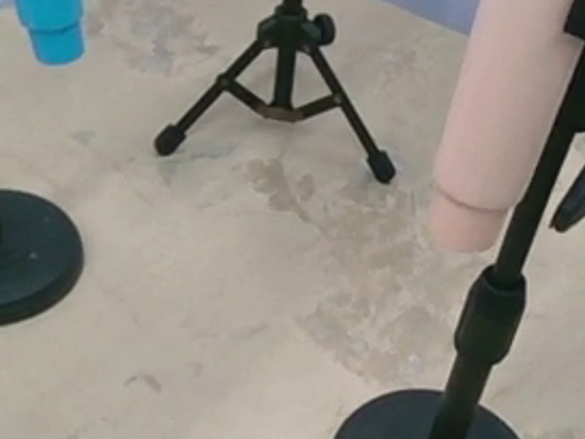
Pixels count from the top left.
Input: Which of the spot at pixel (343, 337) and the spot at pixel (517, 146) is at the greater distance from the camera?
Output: the spot at pixel (343, 337)
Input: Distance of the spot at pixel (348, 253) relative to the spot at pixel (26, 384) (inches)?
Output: 8.6in
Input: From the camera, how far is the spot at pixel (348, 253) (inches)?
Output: 23.7in
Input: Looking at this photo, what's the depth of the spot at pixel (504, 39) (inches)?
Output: 10.3in
